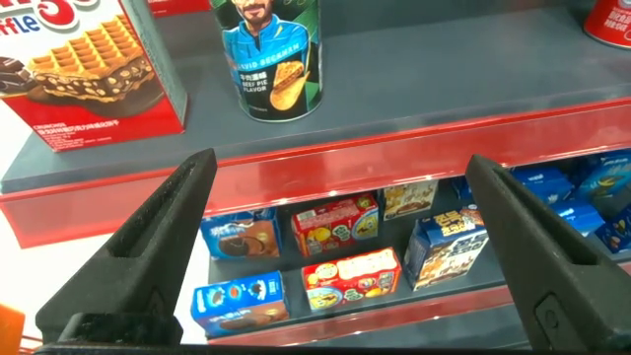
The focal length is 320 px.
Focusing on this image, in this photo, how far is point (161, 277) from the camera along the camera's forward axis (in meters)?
0.083

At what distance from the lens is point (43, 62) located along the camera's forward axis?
6.95 inches

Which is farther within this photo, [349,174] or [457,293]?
[457,293]

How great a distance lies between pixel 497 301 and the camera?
53.9cm

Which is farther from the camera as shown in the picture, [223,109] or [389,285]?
[389,285]

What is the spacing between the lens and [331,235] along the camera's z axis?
54.9cm

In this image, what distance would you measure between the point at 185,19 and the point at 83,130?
19.0 centimetres

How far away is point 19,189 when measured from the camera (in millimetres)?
208

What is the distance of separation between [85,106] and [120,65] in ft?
0.132

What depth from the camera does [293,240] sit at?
588 mm

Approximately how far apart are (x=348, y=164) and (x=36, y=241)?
8.55 inches

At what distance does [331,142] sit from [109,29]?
0.463ft

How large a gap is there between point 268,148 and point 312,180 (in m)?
0.037

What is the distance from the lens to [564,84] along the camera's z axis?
24.0 cm

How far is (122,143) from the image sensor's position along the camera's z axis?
223mm

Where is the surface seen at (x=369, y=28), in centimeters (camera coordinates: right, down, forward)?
(5.3, -14.9, 31.1)

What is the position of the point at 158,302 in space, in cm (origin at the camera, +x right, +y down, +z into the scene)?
(-4.0, 3.1, 8.2)

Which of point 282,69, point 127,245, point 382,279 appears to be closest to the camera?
point 127,245

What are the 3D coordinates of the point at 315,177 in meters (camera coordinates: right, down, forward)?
(0.001, -0.003, 0.222)

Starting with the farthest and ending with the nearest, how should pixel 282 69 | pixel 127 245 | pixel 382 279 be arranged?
pixel 382 279, pixel 282 69, pixel 127 245

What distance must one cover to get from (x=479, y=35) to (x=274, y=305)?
0.408 m

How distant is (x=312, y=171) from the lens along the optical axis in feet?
0.722

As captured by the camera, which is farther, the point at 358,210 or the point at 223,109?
the point at 358,210
